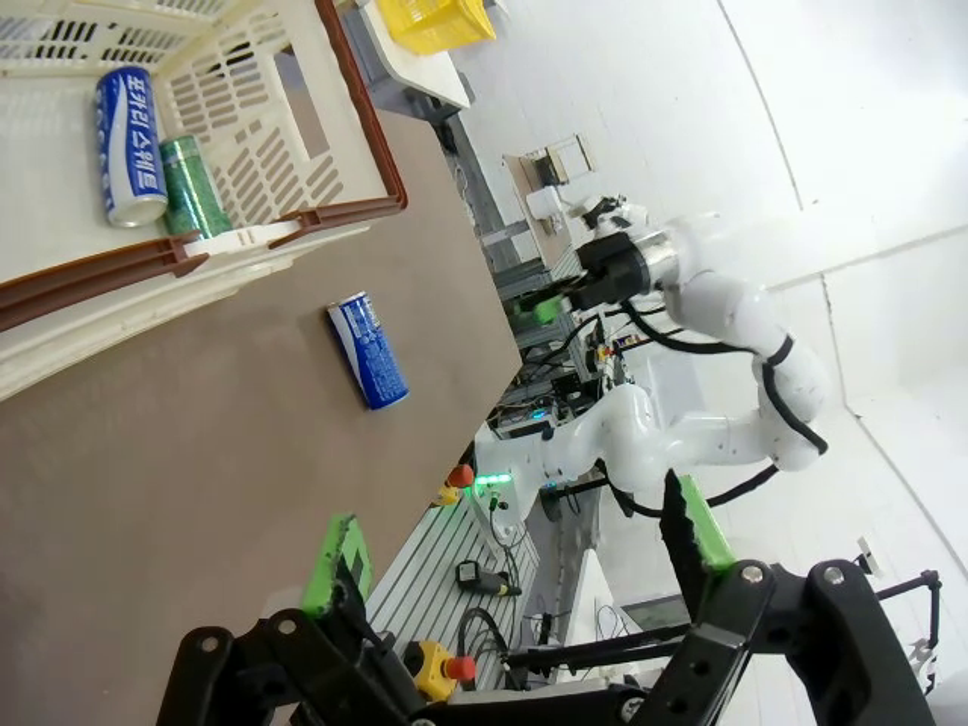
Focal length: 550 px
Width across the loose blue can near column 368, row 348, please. approximately 53 mm
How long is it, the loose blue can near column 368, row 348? approximately 132 mm
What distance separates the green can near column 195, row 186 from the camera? approximately 399 mm
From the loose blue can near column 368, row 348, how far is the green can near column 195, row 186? approximately 275 mm
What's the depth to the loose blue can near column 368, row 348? approximately 615 mm
